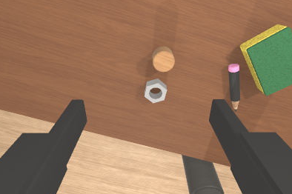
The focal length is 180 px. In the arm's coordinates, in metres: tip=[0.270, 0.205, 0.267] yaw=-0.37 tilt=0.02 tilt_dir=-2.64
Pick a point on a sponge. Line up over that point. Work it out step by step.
Sponge: pixel (273, 59)
Where the gripper would land: (148, 47)
Gap right in the image: about 0.205 m
Gap up in the image: about -0.014 m
Image right, in the arm's axes = (cos(yaw), sin(yaw)) = (cos(-0.37), sin(-0.37)) = (0.932, -0.362)
Image up, in the arm's axes = (-sin(yaw), cos(yaw)) = (0.362, 0.932)
Move = gap right * image right + gap up * image up = 0.205 * (0.932, -0.362) + (-0.014) * (0.362, 0.932) = (0.186, -0.087) m
Goal = tip + move = (0.270, 0.205) + (0.186, -0.087) = (0.456, 0.118) m
Distance to move = sqrt(0.186^2 + (-0.087)^2) = 0.205 m
Lined up before moving (within 0.02 m)? 0.205 >= 0.02, so no
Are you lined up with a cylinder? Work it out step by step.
Cylinder: pixel (163, 59)
Where the gripper would land: (148, 47)
Gap right in the image: about 0.025 m
Gap up in the image: about -0.012 m
Image right, in the arm's axes = (cos(yaw), sin(yaw)) = (cos(-0.37), sin(-0.37)) = (0.932, -0.362)
Image up, in the arm's axes = (-sin(yaw), cos(yaw)) = (0.362, 0.932)
Move = gap right * image right + gap up * image up = 0.025 * (0.932, -0.362) + (-0.012) * (0.362, 0.932) = (0.019, -0.020) m
Goal = tip + move = (0.270, 0.205) + (0.019, -0.020) = (0.289, 0.185) m
Distance to move = sqrt(0.019^2 + (-0.020)^2) = 0.028 m
Lined up (within 0.02 m)? 0.028 >= 0.02, so no
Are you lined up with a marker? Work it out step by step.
Marker: pixel (234, 84)
Where the gripper would land: (148, 47)
Gap right in the image: about 0.158 m
Gap up in the image: about -0.066 m
Image right, in the arm's axes = (cos(yaw), sin(yaw)) = (cos(-0.37), sin(-0.37)) = (0.932, -0.362)
Image up, in the arm's axes = (-sin(yaw), cos(yaw)) = (0.362, 0.932)
Move = gap right * image right + gap up * image up = 0.158 * (0.932, -0.362) + (-0.066) * (0.362, 0.932) = (0.123, -0.119) m
Goal = tip + move = (0.270, 0.205) + (0.123, -0.119) = (0.393, 0.086) m
Distance to move = sqrt(0.123^2 + (-0.119)^2) = 0.171 m
Lined up (within 0.02 m)? 0.171 >= 0.02, so no
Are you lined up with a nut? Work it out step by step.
Nut: pixel (156, 95)
Where the gripper would land: (148, 47)
Gap right in the image: about 0.017 m
Gap up in the image: about -0.095 m
Image right, in the arm's axes = (cos(yaw), sin(yaw)) = (cos(-0.37), sin(-0.37)) = (0.932, -0.362)
Image up, in the arm's axes = (-sin(yaw), cos(yaw)) = (0.362, 0.932)
Move = gap right * image right + gap up * image up = 0.017 * (0.932, -0.362) + (-0.095) * (0.362, 0.932) = (-0.019, -0.095) m
Goal = tip + move = (0.270, 0.205) + (-0.019, -0.095) = (0.251, 0.110) m
Distance to move = sqrt((-0.019)^2 + (-0.095)^2) = 0.097 m
Lined up (within 0.02 m)? 0.097 >= 0.02, so no
